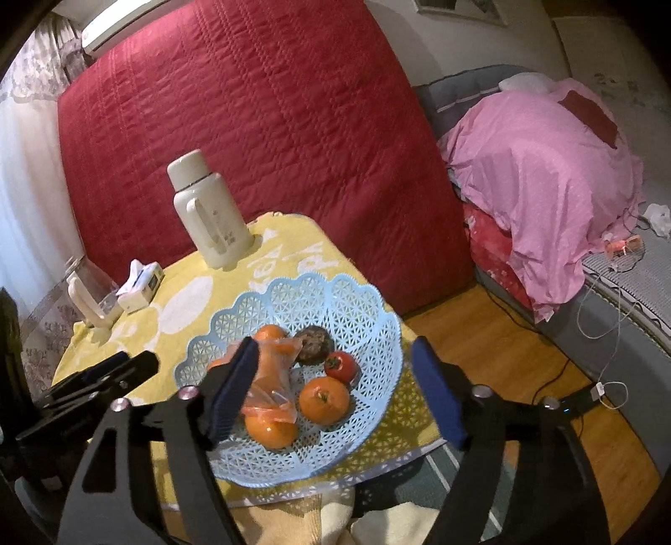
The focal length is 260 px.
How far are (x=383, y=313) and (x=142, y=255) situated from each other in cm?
114.2

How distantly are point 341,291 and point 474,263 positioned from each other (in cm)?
116.8

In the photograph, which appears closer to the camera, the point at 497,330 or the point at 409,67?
the point at 497,330

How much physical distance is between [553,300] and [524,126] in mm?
684

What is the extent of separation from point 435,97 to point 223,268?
136.4cm

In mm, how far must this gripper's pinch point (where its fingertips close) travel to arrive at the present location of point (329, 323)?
136

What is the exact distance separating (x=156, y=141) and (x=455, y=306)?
1.563m

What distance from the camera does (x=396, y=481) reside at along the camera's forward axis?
0.138 meters

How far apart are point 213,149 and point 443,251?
3.623 feet

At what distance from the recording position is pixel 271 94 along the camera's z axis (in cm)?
85.0

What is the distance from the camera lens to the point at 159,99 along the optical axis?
739mm

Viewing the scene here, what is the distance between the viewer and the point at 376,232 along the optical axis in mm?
1055

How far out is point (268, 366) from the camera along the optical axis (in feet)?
0.622

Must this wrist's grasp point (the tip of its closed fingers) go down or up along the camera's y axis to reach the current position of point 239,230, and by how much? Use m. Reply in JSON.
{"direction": "up", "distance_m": 0.131}

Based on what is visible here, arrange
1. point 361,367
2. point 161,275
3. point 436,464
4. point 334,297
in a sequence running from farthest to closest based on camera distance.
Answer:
1. point 161,275
2. point 334,297
3. point 361,367
4. point 436,464

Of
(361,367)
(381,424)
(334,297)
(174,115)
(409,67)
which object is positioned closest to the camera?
(381,424)

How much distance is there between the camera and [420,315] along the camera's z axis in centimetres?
118.0

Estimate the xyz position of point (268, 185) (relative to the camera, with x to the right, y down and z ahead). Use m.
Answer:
(-0.254, -0.352, 0.951)

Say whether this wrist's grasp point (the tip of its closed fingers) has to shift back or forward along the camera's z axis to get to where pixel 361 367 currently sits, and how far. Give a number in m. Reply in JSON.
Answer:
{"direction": "forward", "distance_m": 0.085}

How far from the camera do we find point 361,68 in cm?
86.5

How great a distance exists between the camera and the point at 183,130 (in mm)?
816

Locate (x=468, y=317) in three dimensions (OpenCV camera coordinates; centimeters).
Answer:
(62.5, 19.4, 106.1)

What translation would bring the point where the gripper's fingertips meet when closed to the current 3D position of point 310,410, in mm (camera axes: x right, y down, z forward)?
(-18, 65, 45)

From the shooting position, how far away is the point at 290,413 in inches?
6.61

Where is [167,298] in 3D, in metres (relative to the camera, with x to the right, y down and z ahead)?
(-0.356, 0.050, 0.474)

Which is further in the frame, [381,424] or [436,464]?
[381,424]

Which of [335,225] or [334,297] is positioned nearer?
[334,297]
